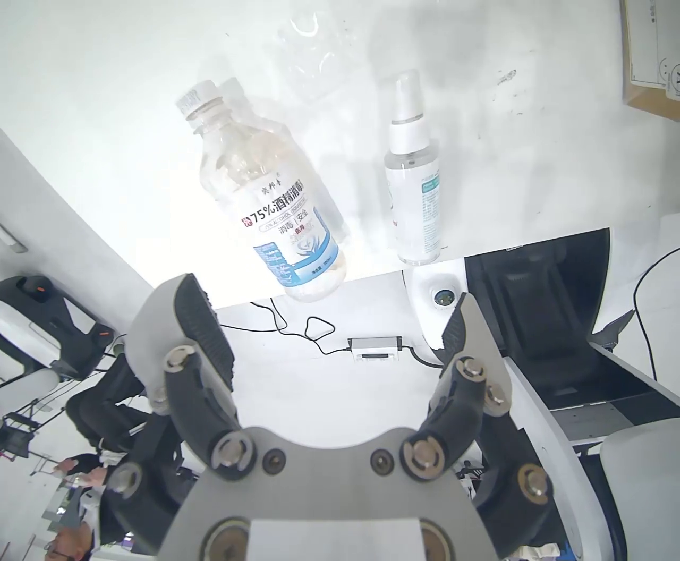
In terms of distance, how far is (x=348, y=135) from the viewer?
0.647 ft

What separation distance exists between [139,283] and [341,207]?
144.1 cm

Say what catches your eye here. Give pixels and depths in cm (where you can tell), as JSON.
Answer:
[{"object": "large clear bottle", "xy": [269, 213]}, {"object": "small spray bottle", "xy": [413, 187], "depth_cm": 18.3}, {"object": "crumpled clear plastic wrapper", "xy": [319, 54]}]

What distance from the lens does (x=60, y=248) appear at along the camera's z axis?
1.183 meters

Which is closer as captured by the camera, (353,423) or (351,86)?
(351,86)

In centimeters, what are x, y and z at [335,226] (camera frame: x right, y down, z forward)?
(0.5, -5.6, 25.4)

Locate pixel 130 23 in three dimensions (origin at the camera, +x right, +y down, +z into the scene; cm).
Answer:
(-14.1, -18.3, 15.6)

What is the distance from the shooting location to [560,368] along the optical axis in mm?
573

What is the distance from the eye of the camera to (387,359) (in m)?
1.425

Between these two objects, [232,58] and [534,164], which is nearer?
[232,58]

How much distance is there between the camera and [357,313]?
4.045ft

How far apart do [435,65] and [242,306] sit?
126.9 centimetres

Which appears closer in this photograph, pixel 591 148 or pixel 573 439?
pixel 591 148

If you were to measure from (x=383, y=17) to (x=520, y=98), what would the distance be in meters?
0.109

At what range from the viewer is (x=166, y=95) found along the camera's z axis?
18.9 centimetres

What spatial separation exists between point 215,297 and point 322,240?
8.18 inches

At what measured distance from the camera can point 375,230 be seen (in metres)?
0.252

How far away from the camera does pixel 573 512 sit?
30.0 cm
